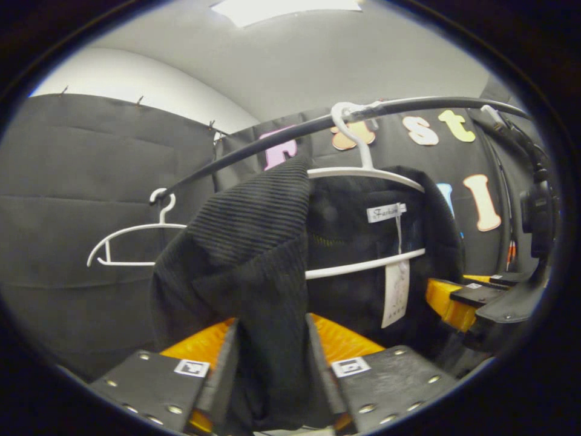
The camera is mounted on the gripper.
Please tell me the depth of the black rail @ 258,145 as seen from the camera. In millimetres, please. approx. 260 millimetres
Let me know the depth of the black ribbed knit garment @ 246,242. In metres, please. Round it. approx. 0.11 metres
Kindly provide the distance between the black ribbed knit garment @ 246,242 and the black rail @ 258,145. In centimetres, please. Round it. approx. 20 centimetres
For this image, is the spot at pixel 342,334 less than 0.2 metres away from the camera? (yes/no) yes
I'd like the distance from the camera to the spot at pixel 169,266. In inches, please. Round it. approx. 5 inches
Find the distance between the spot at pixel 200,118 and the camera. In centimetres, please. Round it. approx. 149 centimetres
